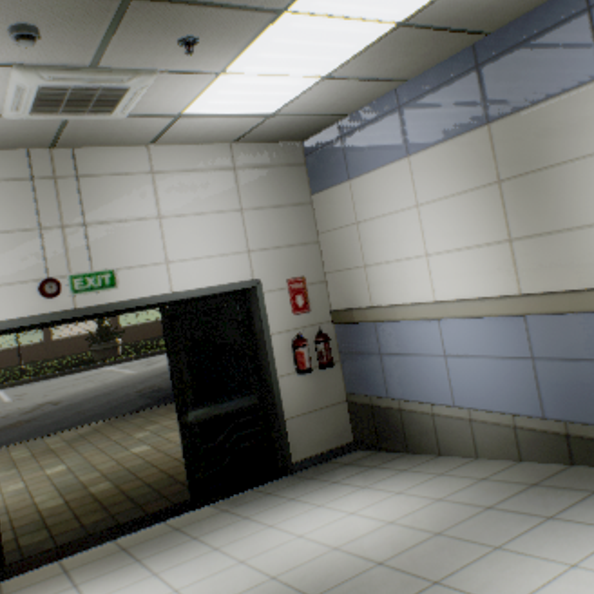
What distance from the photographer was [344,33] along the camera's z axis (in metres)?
4.11

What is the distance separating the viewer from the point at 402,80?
5486mm

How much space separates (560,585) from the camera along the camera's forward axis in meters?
2.95

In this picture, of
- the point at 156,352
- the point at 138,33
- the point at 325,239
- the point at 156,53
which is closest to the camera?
the point at 138,33

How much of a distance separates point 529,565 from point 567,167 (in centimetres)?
276

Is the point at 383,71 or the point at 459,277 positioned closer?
the point at 383,71

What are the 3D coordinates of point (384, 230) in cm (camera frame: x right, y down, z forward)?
(94, -73, 618)

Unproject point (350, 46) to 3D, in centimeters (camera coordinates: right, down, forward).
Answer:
(41, -196, 437)

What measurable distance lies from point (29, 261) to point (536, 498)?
189 inches

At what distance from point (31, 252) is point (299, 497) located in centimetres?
350

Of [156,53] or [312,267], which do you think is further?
[312,267]

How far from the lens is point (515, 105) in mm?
4585

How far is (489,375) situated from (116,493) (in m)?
4.63

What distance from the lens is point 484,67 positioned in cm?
476

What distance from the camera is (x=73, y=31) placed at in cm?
339

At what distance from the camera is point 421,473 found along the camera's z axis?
5536mm

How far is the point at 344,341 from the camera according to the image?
715cm

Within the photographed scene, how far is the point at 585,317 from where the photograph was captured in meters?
4.42

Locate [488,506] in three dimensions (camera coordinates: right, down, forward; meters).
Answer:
(1.36, 1.47, 4.27)

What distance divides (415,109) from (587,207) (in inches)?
77.4

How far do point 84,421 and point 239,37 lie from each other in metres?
10.6

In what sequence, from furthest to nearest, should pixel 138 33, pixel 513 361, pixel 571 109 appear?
pixel 513 361
pixel 571 109
pixel 138 33
